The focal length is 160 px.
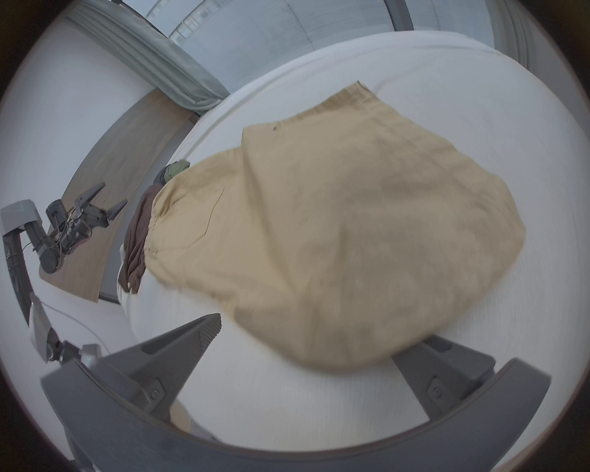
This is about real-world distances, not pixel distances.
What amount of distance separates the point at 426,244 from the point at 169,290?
32.6 cm

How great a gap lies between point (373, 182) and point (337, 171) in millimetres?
35

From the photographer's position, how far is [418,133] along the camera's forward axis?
0.348 ft

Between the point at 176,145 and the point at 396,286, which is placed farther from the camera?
the point at 176,145

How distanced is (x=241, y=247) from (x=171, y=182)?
23.5 cm

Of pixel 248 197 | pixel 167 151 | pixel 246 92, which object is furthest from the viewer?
pixel 167 151

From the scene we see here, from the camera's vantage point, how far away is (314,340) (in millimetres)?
92

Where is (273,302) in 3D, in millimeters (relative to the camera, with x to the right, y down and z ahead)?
(-16, 51, 116)

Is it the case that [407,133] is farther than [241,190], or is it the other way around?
[241,190]

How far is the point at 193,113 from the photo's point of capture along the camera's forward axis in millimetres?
949

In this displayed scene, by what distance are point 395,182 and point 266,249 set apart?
0.390 ft

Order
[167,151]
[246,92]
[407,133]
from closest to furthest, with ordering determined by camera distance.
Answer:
[407,133] < [246,92] < [167,151]

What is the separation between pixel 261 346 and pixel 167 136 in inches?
53.15

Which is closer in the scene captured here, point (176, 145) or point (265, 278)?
point (265, 278)

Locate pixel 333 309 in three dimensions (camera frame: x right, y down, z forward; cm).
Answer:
(2.5, 4.6, 9.4)

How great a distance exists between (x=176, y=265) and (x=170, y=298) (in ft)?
0.269

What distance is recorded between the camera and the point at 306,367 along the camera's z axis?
88 mm

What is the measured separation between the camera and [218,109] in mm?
730

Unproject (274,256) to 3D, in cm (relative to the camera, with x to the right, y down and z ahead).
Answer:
(-1.7, 1.7, 13.3)

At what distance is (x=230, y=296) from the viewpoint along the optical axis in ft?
0.435

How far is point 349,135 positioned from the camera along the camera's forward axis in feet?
0.473

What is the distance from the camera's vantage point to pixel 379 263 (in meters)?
0.091

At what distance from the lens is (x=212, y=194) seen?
0.232m
